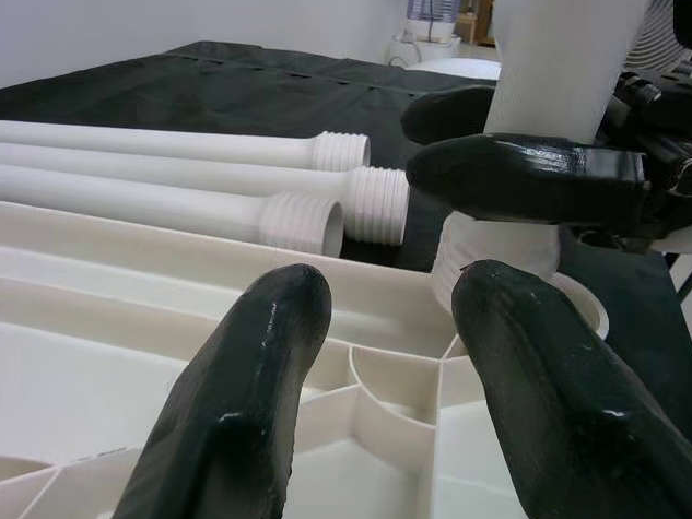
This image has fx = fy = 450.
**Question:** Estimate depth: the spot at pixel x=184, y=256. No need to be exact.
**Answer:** 209 mm

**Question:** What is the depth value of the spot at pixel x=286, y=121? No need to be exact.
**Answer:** 447 mm

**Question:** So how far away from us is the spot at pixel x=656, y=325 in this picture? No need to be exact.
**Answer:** 204 mm

